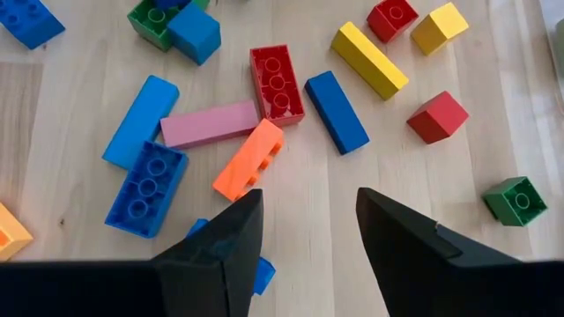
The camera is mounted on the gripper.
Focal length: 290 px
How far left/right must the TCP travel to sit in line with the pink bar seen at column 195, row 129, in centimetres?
7.7 left
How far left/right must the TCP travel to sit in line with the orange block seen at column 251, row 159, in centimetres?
3.2 left
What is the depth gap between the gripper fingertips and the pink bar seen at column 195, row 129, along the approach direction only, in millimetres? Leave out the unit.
121
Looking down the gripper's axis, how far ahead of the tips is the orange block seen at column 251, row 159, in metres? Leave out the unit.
0.098
